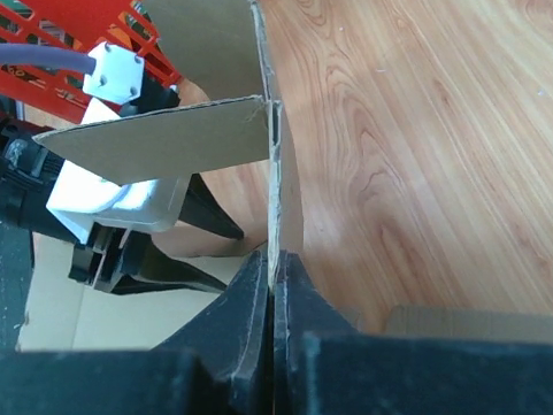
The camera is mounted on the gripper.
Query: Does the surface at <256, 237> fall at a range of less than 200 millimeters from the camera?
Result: no
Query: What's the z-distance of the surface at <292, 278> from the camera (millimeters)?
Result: approx. 116 millimeters
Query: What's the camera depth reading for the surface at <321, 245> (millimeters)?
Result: approx. 396 millimeters
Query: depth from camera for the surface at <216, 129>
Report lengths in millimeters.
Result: approx. 134 millimeters
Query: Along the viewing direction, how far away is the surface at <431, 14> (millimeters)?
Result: approx. 418 millimeters
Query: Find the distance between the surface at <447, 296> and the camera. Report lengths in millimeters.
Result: approx. 343 millimeters
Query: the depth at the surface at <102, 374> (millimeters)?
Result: approx. 33 millimeters
